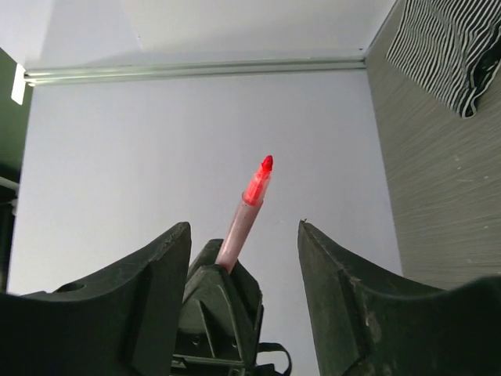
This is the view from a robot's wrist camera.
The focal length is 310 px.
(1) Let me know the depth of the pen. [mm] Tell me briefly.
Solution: The distance from the camera to the pen is 146 millimeters.
